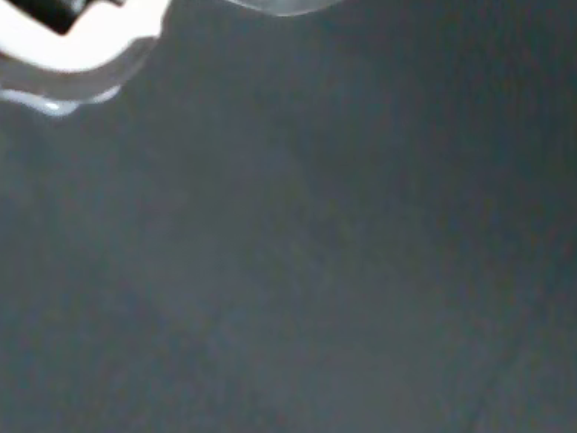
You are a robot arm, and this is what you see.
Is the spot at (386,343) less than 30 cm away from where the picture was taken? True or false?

False

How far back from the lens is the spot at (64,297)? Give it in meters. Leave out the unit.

0.313

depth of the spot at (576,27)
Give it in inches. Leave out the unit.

17.7

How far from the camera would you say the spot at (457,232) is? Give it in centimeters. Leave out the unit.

39.5

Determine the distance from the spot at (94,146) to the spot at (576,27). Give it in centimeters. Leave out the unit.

24.9

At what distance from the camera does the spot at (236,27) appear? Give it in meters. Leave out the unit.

0.364

